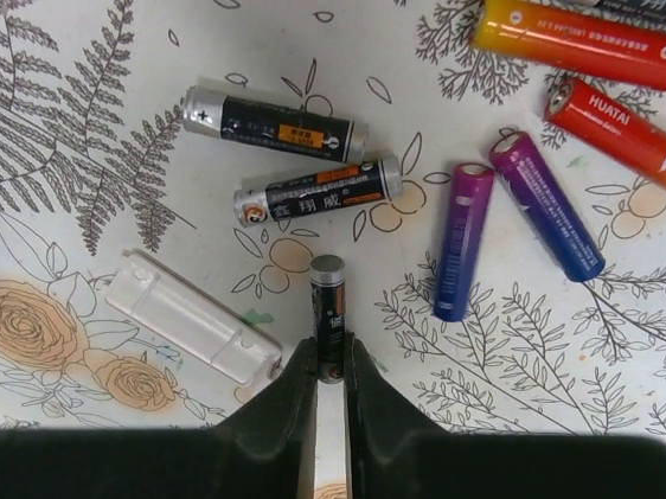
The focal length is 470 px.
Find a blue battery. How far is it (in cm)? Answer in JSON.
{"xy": [472, 178], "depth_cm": 10.9}
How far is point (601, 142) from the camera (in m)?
0.101
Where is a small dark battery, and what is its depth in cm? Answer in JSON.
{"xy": [327, 267], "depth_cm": 12.9}
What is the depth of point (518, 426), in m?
0.166
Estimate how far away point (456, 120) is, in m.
0.109
